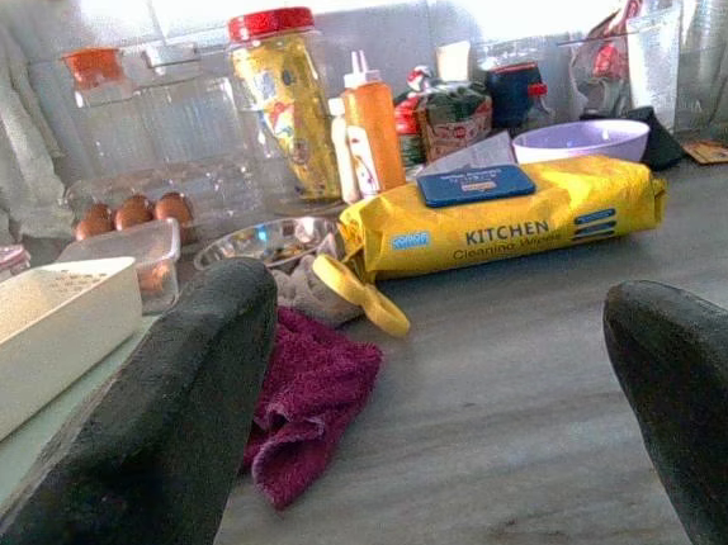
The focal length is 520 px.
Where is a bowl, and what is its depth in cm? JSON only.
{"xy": [624, 145], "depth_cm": 48.8}
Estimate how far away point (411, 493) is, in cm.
22.2
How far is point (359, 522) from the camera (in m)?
0.212
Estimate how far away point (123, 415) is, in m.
0.057
